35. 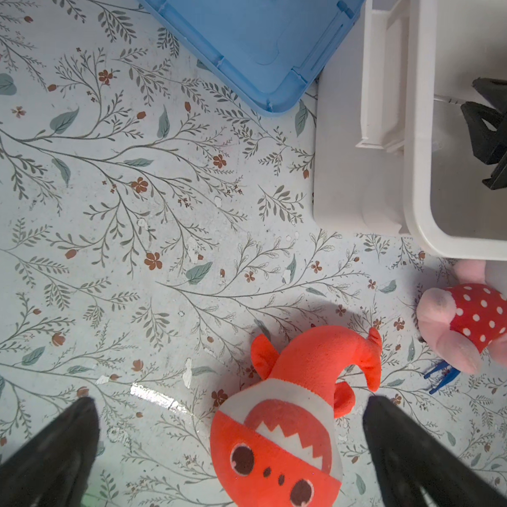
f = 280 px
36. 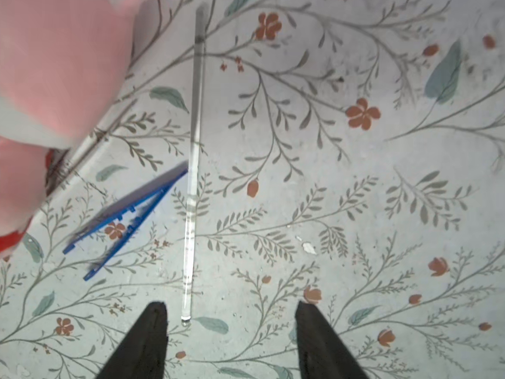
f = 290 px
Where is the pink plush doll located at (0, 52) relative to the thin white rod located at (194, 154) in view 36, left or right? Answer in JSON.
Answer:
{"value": "left"}
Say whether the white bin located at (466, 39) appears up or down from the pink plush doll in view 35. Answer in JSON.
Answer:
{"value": "up"}
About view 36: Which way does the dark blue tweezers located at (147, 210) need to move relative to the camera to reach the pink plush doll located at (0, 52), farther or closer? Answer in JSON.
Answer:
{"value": "closer"}
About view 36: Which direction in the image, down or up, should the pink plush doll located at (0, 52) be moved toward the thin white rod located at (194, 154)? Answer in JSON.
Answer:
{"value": "down"}
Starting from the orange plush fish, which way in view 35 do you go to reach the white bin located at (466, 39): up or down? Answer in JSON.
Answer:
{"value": "up"}
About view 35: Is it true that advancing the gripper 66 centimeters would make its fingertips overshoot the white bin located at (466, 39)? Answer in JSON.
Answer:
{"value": true}
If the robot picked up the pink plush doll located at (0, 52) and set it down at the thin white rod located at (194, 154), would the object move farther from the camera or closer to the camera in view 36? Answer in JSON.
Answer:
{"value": "farther"}
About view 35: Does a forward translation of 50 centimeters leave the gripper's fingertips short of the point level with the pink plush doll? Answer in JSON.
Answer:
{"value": false}
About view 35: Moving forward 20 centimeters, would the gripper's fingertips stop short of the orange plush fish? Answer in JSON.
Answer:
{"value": false}
